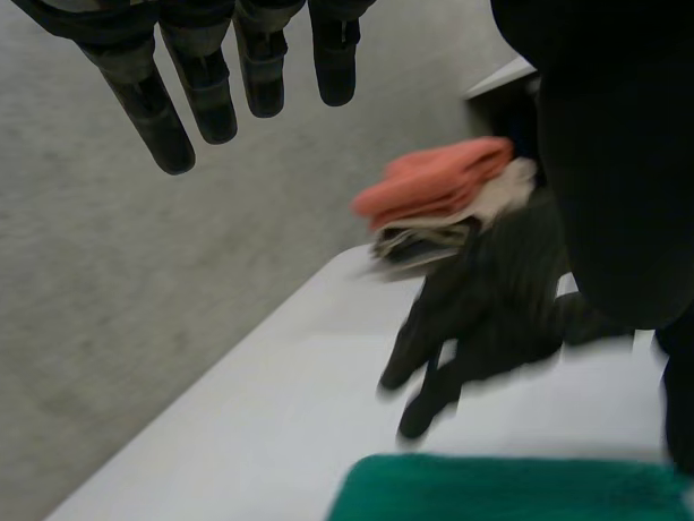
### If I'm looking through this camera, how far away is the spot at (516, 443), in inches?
Maybe 13.3 inches.

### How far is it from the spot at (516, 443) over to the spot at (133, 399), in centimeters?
Around 55.7 centimeters.

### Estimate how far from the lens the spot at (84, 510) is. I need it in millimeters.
Depth: 529 millimeters.

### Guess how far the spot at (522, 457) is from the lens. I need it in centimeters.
Its depth is about 32.5 centimeters.

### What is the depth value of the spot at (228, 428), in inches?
21.5 inches or so.

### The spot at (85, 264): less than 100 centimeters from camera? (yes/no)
yes

